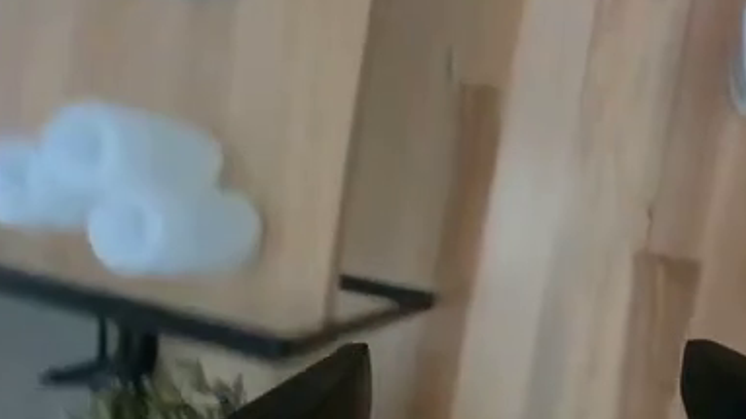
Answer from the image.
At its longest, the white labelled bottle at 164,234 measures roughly 6 cm.
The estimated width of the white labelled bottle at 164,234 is 3 cm.
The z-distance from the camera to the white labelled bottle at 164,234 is 21 cm.
